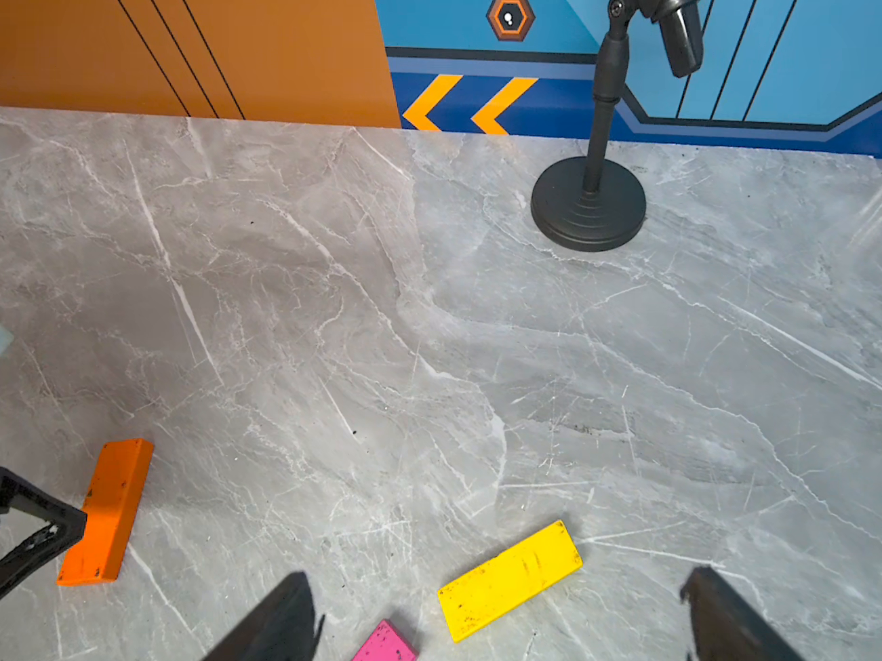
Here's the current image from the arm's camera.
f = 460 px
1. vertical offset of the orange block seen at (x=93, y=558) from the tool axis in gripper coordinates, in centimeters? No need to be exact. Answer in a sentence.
The gripper's vertical error to the orange block seen at (x=93, y=558), expressed in its own frame, is 17 cm down.
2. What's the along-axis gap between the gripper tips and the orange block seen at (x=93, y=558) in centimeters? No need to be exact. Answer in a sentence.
Along the tool axis, the orange block seen at (x=93, y=558) sits beyond the tool tip by 14 cm.
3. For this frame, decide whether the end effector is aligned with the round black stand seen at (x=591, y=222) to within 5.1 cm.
no
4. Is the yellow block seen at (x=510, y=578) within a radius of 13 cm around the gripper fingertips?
no
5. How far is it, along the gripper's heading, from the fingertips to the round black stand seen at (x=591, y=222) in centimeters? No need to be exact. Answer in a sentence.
Looking down the gripper's axis, the fingertips are behind the round black stand seen at (x=591, y=222) by 37 cm.
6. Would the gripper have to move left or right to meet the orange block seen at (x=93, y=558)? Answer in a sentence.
Relative to my fingers, the orange block seen at (x=93, y=558) is on my left.
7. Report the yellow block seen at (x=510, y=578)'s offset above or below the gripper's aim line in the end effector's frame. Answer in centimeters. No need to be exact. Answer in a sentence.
The up/down move of the end effector in its own frame that lines it up with the yellow block seen at (x=510, y=578) is 17 cm down.
